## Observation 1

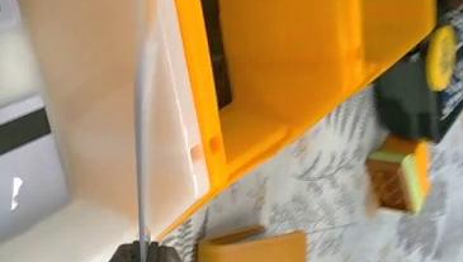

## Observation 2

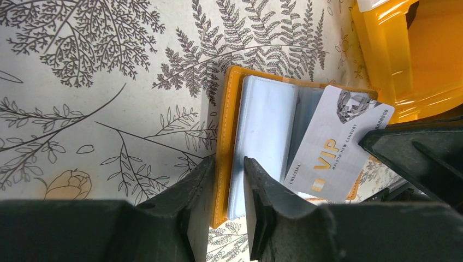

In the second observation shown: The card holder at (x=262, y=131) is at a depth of 6 inches.
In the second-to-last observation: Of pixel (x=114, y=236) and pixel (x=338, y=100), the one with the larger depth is pixel (x=338, y=100).
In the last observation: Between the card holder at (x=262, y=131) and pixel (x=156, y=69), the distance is 3 inches.
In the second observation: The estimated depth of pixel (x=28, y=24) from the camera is 3 inches.
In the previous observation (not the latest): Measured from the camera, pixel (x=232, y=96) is 13 inches away.
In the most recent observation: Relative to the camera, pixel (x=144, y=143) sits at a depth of 5 inches.
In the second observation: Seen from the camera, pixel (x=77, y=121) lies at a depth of 4 inches.
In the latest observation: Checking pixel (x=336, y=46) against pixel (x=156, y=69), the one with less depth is pixel (x=156, y=69).
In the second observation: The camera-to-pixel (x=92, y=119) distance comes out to 4 inches.
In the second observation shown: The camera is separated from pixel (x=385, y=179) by 15 inches.
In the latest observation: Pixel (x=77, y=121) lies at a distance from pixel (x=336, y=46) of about 8 inches.
